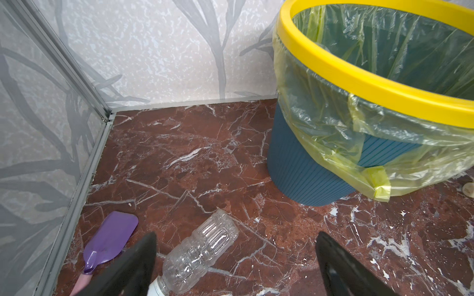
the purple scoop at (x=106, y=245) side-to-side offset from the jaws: left 23cm
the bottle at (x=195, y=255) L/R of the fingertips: left
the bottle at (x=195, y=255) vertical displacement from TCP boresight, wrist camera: down 18cm
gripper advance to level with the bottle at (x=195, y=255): 10cm
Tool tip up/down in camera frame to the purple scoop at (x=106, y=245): down
